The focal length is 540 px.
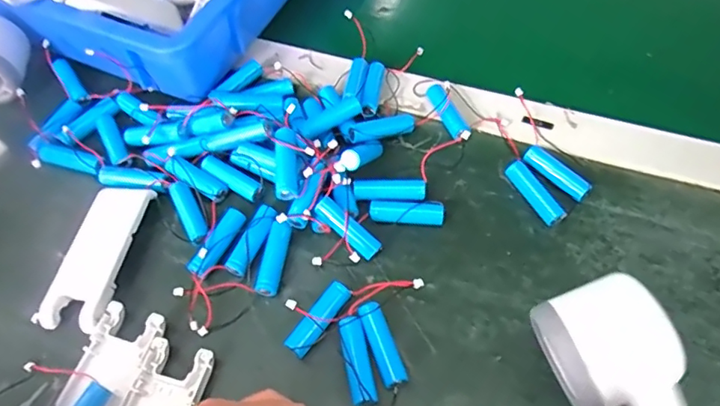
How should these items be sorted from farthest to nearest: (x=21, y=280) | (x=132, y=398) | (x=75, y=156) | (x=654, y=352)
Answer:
(x=75, y=156) > (x=21, y=280) > (x=132, y=398) > (x=654, y=352)

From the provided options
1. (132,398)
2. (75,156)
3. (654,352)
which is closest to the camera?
(654,352)

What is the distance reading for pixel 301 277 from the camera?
14.18 inches

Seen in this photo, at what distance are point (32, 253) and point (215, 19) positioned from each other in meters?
0.204

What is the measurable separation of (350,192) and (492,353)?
13.9 cm

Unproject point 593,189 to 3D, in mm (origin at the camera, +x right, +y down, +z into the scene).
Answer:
(164, -9, 381)

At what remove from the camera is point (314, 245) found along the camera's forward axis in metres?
0.374

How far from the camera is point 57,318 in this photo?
34.6 centimetres

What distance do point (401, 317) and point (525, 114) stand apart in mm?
187

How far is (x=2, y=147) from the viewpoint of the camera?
421mm

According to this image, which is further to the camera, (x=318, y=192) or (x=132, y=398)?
(x=318, y=192)

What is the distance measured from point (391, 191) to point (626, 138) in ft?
0.595

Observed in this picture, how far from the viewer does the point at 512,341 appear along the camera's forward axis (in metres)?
0.330

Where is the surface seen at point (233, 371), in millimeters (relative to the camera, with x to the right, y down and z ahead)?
(-76, 102, 329)

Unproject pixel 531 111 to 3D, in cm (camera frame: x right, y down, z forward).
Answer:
(13.0, -6.9, 41.4)

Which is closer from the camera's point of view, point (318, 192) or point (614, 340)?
point (614, 340)

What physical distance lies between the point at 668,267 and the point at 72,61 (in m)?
0.490

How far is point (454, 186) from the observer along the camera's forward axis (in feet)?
1.285

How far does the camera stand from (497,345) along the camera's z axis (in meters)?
0.330

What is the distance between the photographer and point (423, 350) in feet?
1.083

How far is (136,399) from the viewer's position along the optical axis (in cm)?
31.8

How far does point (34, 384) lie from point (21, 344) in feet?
0.096

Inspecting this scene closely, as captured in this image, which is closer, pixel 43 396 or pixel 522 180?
pixel 43 396
